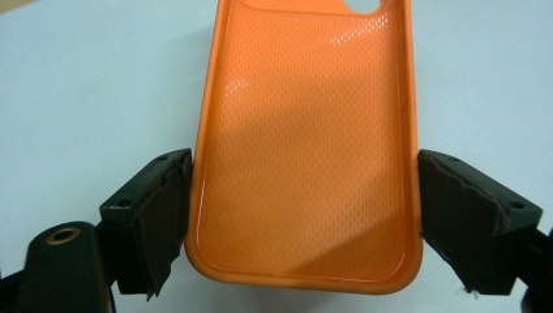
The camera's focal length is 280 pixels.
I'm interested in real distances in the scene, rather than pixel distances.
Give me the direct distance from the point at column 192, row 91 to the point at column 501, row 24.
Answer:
213mm.
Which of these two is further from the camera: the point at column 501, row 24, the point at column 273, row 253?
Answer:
The point at column 501, row 24.
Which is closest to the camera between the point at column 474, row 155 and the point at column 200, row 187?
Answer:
The point at column 200, row 187.
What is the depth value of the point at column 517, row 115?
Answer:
165mm.
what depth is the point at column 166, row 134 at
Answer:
172mm.
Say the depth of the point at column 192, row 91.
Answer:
182mm.
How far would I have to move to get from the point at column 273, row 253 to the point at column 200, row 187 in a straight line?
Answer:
30mm.
